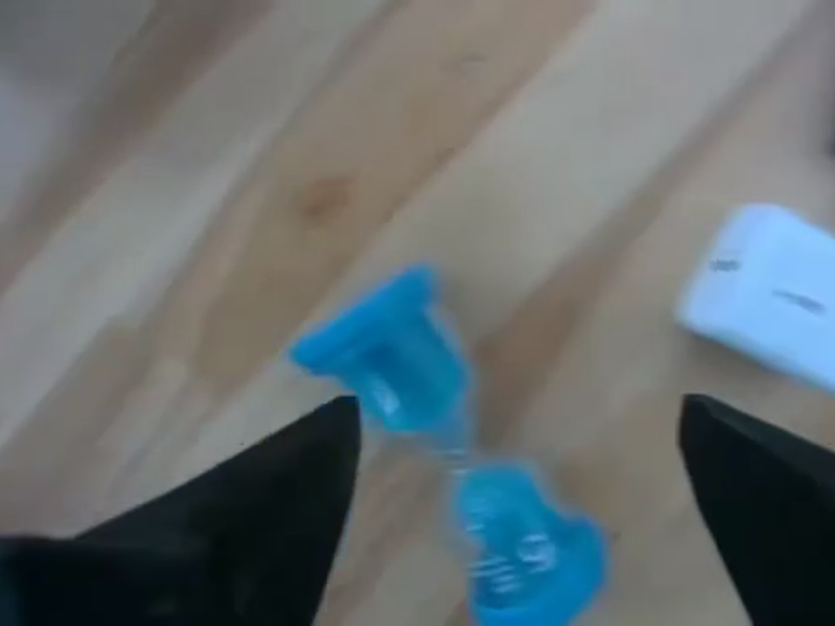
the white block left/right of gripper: Right.
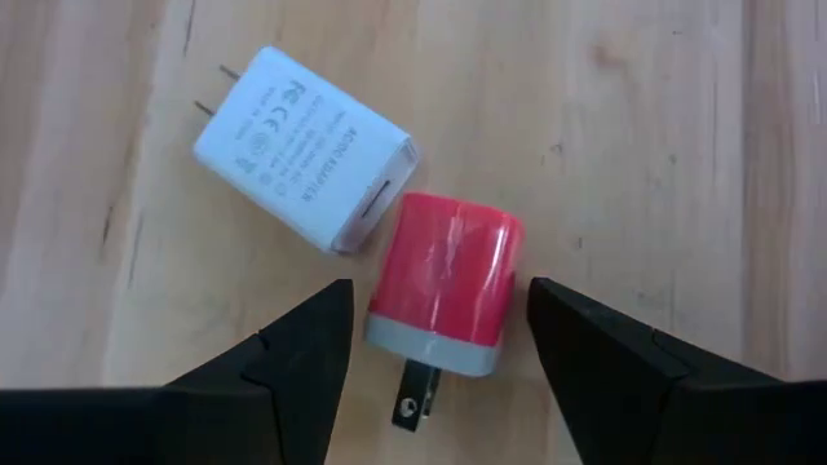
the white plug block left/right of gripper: Left.
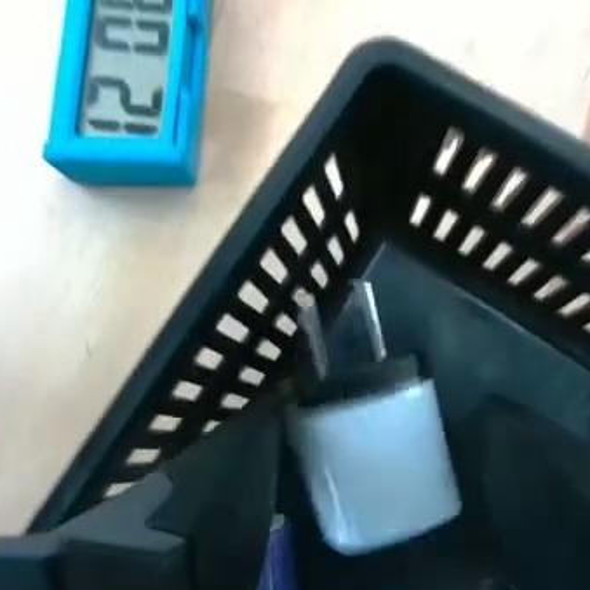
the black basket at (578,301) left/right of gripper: Right.
